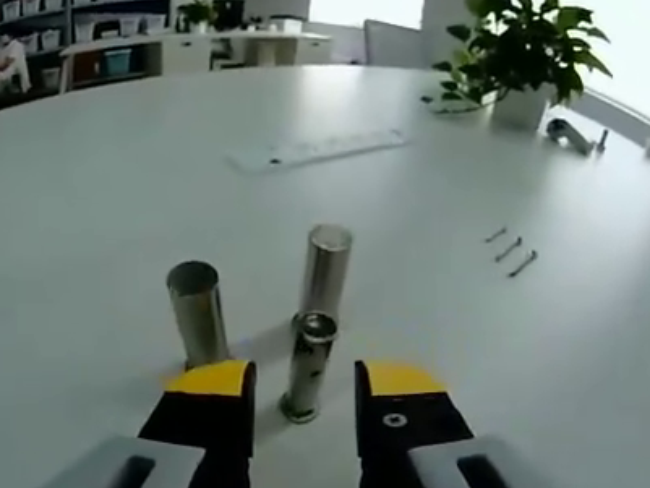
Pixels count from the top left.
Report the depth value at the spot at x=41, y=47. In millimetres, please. The camera is 2685 mm from the spot at x=41, y=47.
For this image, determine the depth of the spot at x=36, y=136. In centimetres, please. Roughly 36 cm from the viewpoint.
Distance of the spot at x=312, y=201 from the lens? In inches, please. It's 12 in away.
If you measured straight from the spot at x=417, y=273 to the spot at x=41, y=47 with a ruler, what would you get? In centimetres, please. The distance is about 504 cm.
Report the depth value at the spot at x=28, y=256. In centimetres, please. Close to 18 cm.
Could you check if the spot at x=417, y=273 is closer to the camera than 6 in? no
